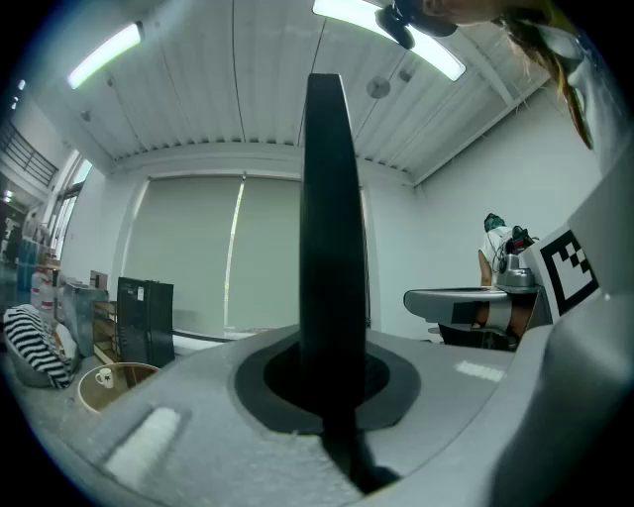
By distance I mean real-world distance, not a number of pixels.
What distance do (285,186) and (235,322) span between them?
1833 mm

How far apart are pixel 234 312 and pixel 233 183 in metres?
1.66

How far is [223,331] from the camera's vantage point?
4.591 ft

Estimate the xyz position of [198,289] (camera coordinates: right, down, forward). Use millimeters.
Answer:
(-1376, 444, 1428)

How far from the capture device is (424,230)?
6.946ft

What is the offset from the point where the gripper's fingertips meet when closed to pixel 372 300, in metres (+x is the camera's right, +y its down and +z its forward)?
(0.694, 0.580, 1.692)

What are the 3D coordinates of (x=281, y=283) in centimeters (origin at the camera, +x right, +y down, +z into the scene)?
(-41.8, 37.5, 167.4)

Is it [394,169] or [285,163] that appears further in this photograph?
[394,169]

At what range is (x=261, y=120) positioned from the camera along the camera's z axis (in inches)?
54.41

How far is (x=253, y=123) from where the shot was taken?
1.40 m

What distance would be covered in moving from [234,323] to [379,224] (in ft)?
7.12

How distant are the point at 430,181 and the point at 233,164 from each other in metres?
3.01

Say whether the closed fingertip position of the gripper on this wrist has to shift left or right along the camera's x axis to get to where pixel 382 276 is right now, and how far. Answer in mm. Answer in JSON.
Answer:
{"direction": "right", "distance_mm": 792}

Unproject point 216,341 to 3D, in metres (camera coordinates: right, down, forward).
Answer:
(-1.207, 1.071, 1.418)

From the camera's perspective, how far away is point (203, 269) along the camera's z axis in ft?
4.89

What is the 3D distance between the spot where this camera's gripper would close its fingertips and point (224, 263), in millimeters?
1824

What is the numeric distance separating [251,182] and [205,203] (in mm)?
675

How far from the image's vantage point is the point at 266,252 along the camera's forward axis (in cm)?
171.3

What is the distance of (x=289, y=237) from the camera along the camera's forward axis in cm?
181.5

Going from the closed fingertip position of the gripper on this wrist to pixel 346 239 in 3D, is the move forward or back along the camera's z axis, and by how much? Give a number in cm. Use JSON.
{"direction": "back", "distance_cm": 5.1}

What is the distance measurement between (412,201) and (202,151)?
10.738ft

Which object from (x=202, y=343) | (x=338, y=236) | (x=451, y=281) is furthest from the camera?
(x=451, y=281)

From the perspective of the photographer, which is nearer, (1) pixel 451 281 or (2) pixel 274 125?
(2) pixel 274 125

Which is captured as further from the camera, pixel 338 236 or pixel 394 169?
pixel 394 169

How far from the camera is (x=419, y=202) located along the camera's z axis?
2.21 metres

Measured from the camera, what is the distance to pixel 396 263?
183.9 cm

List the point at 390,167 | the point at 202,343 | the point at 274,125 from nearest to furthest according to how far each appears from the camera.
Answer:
the point at 202,343 → the point at 274,125 → the point at 390,167
